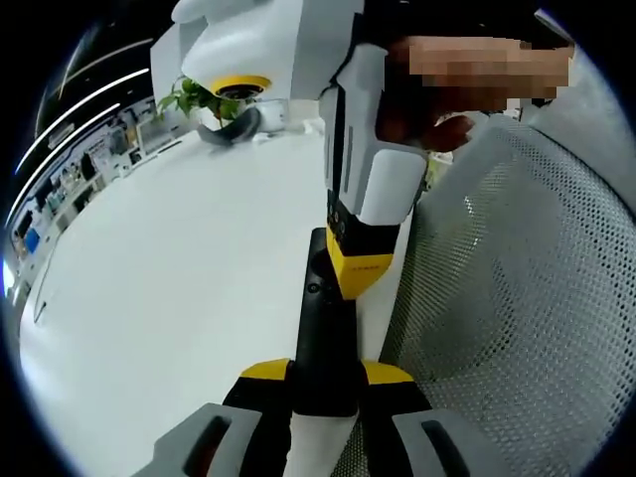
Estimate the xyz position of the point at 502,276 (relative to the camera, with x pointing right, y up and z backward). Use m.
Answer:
(0.109, -0.013, -0.099)

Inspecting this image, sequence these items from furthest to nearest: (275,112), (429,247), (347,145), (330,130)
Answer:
(275,112)
(429,247)
(330,130)
(347,145)

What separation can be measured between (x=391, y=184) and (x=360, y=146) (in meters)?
0.016

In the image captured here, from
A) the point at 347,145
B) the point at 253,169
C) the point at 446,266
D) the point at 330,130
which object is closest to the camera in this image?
the point at 347,145

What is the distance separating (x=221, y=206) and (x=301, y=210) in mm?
115

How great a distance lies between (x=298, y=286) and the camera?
0.539 feet

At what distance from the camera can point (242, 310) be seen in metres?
0.148

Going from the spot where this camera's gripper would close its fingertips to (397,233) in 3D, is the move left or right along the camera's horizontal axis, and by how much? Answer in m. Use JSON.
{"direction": "right", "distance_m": 0.030}

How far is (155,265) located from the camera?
0.583ft

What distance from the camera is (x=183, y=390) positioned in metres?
0.099

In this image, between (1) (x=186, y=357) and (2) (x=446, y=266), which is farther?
(2) (x=446, y=266)

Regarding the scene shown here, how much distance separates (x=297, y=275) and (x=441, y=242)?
0.131 meters

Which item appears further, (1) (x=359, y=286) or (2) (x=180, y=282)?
(2) (x=180, y=282)

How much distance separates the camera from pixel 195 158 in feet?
1.371

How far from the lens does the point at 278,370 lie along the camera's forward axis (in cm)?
8.9

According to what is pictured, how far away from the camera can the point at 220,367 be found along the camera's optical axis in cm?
11.7

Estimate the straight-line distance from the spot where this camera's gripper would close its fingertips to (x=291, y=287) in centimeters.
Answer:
5.4

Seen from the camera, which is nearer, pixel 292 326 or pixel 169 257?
pixel 292 326

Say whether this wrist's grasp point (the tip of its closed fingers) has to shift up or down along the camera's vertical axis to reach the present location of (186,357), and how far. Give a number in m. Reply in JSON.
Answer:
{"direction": "down", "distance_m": 0.026}

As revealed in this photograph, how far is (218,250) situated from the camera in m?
0.192

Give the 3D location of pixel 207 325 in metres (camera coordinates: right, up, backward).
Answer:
(-0.095, -0.055, -0.138)

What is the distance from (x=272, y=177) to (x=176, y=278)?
203mm

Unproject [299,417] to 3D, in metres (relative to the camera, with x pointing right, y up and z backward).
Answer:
(-0.018, -0.097, -0.097)

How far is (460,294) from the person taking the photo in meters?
0.127

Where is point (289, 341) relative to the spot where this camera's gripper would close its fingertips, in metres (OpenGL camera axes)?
(-0.025, -0.008, -0.009)

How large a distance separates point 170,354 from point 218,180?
0.287 metres

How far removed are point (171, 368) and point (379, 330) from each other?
162 mm
